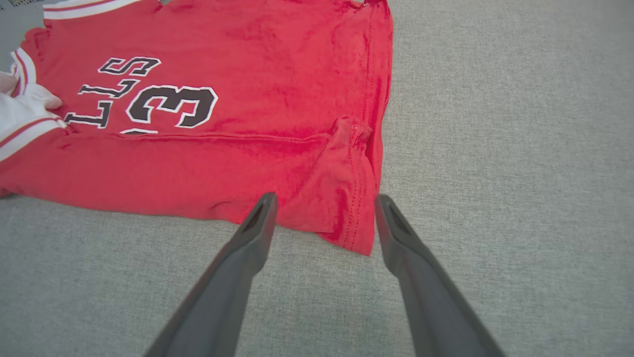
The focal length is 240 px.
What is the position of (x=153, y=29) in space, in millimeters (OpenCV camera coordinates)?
(-168, -152, 246)

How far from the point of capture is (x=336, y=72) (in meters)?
0.196

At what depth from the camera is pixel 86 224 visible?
0.181 m

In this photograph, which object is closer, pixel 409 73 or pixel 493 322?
pixel 493 322

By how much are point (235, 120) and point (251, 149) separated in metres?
0.029

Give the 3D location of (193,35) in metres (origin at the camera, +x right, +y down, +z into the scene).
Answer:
(-0.120, -0.139, 0.235)

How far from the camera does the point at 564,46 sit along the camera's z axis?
20.0 centimetres

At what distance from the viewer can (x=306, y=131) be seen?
17.7 cm

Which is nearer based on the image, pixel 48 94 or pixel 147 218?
pixel 147 218

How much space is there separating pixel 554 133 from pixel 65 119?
40.5 cm

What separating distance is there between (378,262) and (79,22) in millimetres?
403

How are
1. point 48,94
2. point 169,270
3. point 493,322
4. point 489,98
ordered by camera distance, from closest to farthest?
point 493,322 < point 169,270 < point 489,98 < point 48,94

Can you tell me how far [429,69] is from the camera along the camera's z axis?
0.652ft

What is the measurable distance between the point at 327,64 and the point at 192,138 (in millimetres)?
122

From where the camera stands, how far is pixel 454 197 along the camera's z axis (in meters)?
0.162

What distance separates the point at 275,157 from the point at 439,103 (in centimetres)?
13.2

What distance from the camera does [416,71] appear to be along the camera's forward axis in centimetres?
19.9

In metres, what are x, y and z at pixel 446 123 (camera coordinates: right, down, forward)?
(0.097, -0.040, 0.180)

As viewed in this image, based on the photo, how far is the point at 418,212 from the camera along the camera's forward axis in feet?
0.526

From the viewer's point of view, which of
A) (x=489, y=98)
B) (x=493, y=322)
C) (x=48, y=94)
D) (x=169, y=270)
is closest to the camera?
(x=493, y=322)

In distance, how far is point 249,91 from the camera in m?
0.195

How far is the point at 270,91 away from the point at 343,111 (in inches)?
2.42

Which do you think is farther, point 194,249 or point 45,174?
point 45,174
